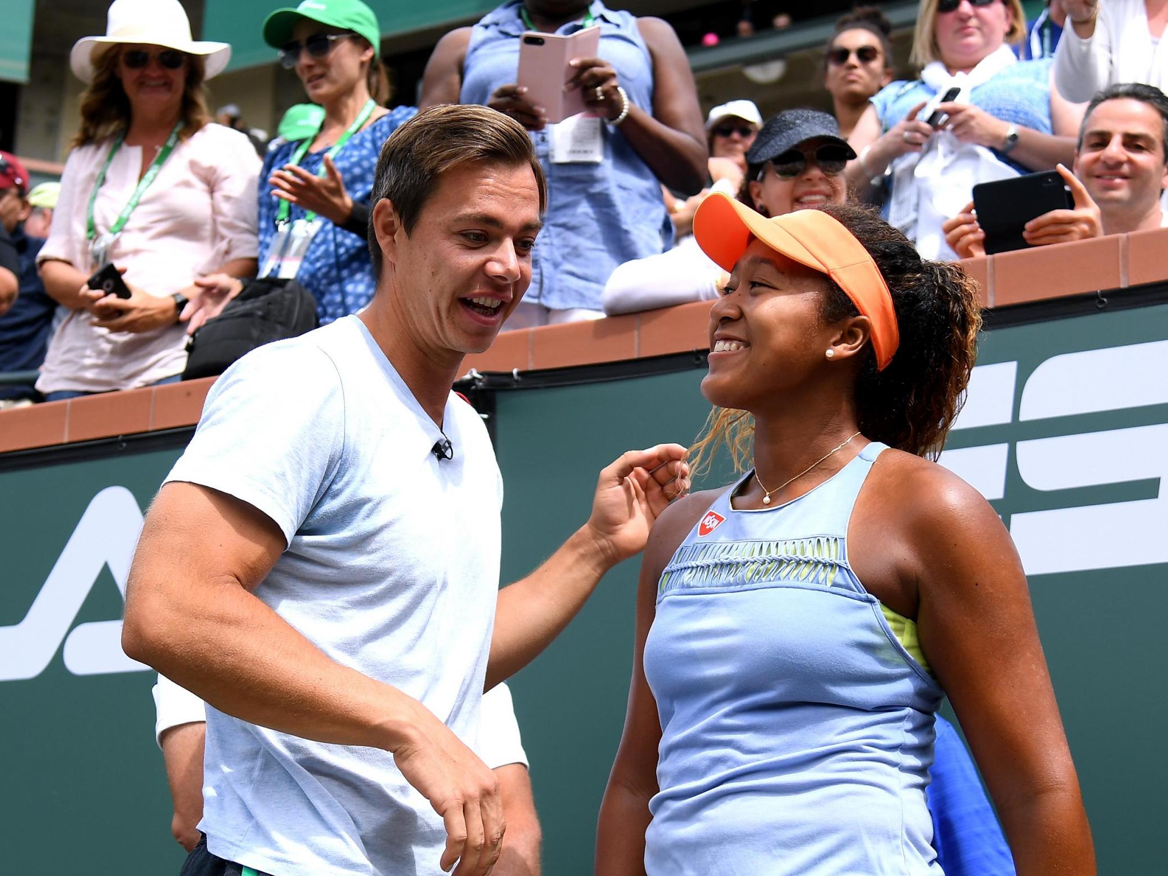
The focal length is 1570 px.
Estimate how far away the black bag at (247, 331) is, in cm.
429.3
